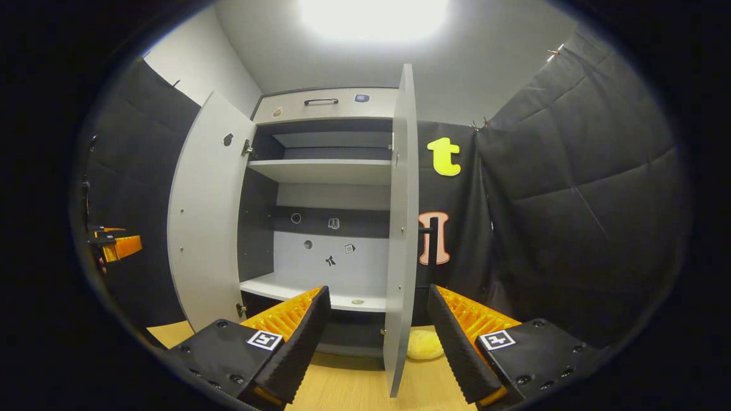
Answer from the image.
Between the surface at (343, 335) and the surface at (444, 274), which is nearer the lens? the surface at (343, 335)
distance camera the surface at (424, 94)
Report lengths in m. 1.276 m
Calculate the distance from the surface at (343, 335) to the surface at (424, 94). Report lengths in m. 1.732 m
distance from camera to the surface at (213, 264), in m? 0.421 m
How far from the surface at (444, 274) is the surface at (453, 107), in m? 1.340 m
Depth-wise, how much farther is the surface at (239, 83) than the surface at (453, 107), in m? 0.250 m
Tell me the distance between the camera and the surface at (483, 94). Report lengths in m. 1.107 m
